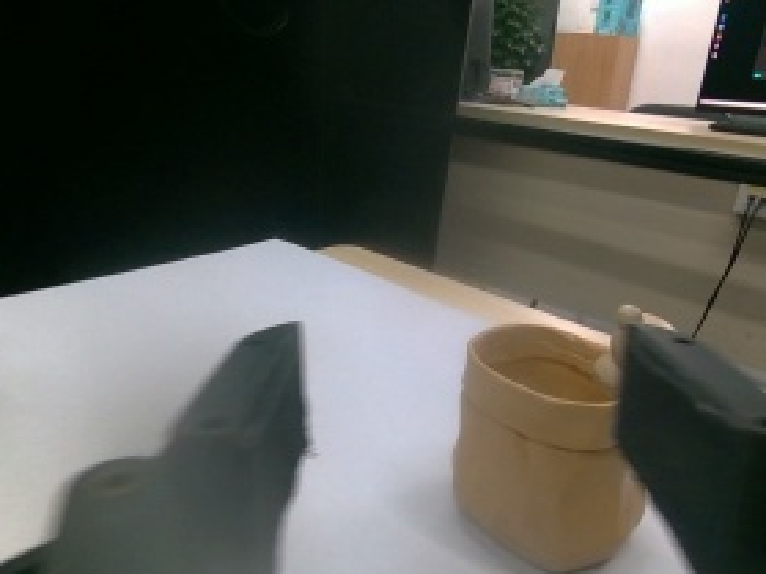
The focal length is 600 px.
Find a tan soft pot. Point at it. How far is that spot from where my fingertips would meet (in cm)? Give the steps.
Where the fingertips would meet: at (455, 363), depth ≈ 11.2 cm
Tan soft pot: at (547, 490), depth ≈ 22.7 cm
Ahead = object depth - fingertip depth = 22.7 - 11.2 = 11.5 cm
Right of the fingertips ≈ 4.4 cm
Down from the fingertips ≈ 5.5 cm
Total distance = √(ahead² + right² + down²) = √(11.5² + 4.4² + 5.5²) = 13.5 cm
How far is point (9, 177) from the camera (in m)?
0.99
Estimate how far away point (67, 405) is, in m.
0.33
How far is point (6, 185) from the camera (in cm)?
99.1
